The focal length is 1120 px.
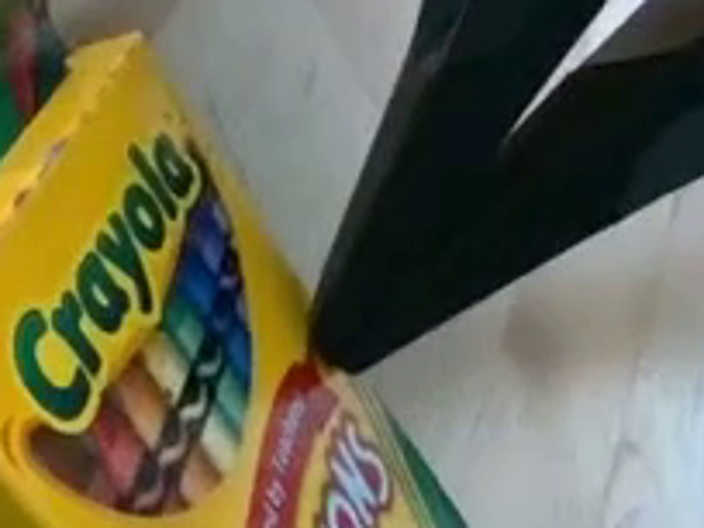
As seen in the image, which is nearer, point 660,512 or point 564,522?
point 564,522

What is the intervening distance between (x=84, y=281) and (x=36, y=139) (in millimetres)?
19

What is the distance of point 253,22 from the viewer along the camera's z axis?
0.170 m

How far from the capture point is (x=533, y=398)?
0.214 m

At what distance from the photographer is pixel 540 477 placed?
8.22 inches

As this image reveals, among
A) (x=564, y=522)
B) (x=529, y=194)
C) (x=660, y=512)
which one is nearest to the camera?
(x=529, y=194)

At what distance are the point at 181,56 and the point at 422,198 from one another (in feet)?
0.121

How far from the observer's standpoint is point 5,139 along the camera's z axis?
0.400ft

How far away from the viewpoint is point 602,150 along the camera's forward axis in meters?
0.150

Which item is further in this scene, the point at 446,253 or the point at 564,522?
the point at 564,522

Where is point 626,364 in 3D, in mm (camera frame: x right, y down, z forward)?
(55, 22, 253)

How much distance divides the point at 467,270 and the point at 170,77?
0.046m

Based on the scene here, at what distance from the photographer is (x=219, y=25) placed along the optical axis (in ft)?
0.535

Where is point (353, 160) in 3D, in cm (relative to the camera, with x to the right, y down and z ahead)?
(-0.1, -1.6, 18.4)

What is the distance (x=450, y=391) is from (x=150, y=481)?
0.305ft

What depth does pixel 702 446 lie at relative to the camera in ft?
0.908

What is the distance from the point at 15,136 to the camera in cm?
12.3

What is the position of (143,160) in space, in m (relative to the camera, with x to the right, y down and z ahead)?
(-0.023, -0.012, 0.124)

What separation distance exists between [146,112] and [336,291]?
0.122 ft

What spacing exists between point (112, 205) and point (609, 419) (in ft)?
0.490

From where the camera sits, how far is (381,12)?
203 millimetres

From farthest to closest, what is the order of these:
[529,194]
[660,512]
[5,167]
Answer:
[660,512]
[529,194]
[5,167]
